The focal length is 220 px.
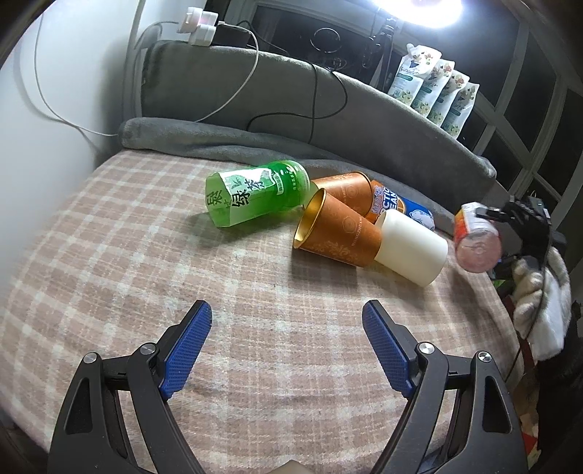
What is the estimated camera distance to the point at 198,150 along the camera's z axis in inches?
12.87

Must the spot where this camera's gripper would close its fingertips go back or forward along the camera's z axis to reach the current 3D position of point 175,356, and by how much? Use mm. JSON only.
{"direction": "back", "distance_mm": 60}

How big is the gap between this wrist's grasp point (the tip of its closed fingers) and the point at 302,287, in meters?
0.093

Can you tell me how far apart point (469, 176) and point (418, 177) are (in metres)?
0.156

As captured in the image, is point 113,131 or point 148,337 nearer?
point 148,337

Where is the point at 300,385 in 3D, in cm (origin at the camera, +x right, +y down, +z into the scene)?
(1.1, 11.1, 14.9)

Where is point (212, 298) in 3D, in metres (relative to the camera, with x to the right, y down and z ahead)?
(-0.064, 0.048, 0.182)

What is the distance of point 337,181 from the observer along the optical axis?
284mm

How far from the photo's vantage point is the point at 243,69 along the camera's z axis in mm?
282

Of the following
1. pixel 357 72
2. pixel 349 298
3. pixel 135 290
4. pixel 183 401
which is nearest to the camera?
pixel 183 401

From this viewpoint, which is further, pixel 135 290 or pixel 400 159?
pixel 400 159

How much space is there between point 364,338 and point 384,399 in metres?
0.066

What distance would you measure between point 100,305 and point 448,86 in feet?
2.678

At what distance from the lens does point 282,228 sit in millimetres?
278

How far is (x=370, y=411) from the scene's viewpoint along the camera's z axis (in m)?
0.141

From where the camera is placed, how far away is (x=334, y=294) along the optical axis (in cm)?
22.8

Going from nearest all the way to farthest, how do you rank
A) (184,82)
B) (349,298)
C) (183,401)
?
(183,401), (349,298), (184,82)

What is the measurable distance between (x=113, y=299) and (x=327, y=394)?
19.5 centimetres

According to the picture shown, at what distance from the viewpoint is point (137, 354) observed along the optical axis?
0.064m

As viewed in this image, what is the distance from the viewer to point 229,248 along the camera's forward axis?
0.228m

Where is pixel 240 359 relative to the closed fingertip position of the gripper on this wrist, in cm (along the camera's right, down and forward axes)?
(-3.5, 5.4, 2.2)

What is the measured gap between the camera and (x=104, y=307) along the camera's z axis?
0.136m

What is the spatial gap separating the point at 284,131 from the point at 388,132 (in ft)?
0.631

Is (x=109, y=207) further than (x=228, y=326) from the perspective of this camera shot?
Yes

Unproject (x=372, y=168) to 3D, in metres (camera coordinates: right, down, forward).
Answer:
(0.167, -0.145, 0.404)

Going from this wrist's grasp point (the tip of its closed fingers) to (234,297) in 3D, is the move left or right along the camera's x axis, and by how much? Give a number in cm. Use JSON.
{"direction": "left", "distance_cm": 4.7}

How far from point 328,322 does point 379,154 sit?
13.18 inches
